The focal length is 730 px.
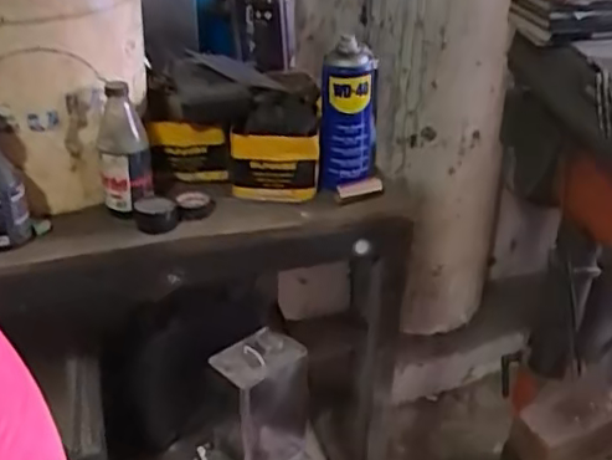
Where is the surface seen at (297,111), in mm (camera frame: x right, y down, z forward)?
(-11, -151, 927)

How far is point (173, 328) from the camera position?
4.215 ft

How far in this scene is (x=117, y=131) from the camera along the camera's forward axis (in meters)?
0.884

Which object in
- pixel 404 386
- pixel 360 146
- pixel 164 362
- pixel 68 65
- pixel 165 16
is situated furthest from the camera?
pixel 404 386

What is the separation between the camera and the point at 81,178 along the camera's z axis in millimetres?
903

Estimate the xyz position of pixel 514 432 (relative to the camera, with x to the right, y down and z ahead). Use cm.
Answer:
(36.1, 34.9, 127.0)

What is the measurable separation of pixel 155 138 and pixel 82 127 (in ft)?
0.428

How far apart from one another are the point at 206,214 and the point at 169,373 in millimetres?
486

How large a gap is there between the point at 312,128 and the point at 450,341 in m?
1.587

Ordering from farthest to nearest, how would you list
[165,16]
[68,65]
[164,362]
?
1. [164,362]
2. [165,16]
3. [68,65]

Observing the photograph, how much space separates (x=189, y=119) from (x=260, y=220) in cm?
16.2

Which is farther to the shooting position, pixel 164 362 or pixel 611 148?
pixel 164 362

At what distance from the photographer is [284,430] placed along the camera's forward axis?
144.7 cm

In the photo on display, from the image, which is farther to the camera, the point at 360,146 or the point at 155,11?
the point at 155,11

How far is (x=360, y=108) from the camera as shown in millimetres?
935

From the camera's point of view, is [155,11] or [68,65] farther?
[155,11]

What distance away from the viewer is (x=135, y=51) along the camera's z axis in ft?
3.133

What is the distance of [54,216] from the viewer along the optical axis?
2.998 ft

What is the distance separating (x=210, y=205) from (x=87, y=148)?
6.60 inches

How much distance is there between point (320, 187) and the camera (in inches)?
38.04

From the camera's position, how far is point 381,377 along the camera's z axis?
3.944ft

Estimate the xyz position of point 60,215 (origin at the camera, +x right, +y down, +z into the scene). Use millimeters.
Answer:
(-311, -18, 913)

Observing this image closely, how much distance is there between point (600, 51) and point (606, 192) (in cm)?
24.8
